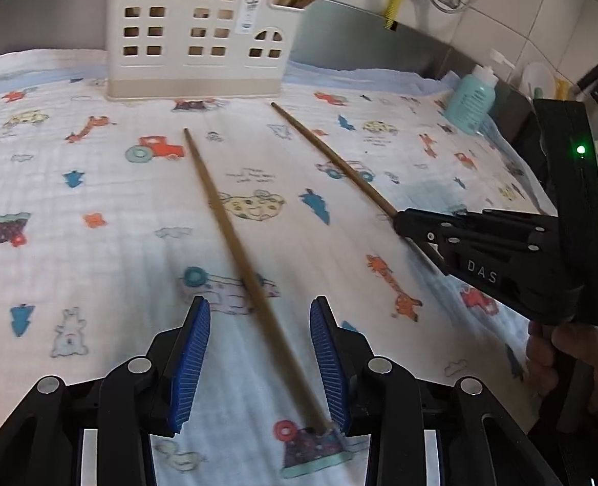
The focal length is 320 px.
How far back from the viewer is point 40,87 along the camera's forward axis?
0.739 feet

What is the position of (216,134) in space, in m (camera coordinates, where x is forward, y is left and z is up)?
(0.246, 0.067, 0.090)

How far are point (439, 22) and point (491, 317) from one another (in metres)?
0.577

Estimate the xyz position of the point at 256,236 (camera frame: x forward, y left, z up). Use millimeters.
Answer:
(192, 26, 4)

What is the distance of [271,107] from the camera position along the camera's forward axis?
0.305 meters

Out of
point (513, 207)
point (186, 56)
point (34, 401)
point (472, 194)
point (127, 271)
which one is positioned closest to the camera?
point (34, 401)

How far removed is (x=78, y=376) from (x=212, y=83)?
277 mm

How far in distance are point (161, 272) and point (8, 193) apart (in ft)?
0.440

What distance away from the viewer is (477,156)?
1.344 ft

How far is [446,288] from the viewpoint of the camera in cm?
21.6

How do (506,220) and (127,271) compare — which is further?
(506,220)

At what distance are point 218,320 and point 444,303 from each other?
0.507 ft

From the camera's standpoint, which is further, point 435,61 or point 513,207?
point 435,61

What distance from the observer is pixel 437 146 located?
14.69 inches

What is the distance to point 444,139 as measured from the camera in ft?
1.313

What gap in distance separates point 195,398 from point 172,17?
0.925ft

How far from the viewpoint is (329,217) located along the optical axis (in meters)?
0.223

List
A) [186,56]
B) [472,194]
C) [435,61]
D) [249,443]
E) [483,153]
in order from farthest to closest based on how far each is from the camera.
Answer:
[435,61] → [483,153] → [472,194] → [186,56] → [249,443]

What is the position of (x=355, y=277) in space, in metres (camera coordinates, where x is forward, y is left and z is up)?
(0.196, -0.035, -0.022)

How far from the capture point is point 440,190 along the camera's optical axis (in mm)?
302

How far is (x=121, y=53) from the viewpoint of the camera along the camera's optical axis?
212 millimetres

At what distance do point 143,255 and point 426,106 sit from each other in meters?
0.505

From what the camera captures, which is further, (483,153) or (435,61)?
(435,61)
